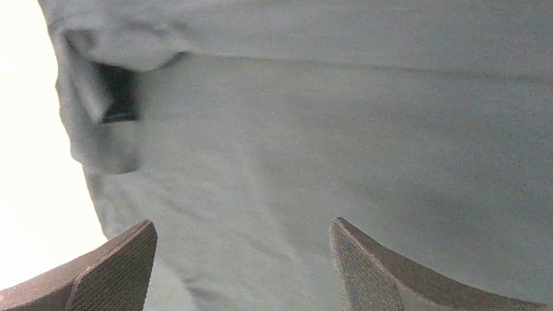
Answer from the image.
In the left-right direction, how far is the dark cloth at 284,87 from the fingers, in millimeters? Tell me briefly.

I'd say 22 millimetres to the right.

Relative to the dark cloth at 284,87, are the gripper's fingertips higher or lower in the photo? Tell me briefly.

The gripper's fingertips are lower in the photo.

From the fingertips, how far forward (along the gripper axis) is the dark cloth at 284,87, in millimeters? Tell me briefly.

Approx. 93 millimetres.

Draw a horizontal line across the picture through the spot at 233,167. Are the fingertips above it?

No.

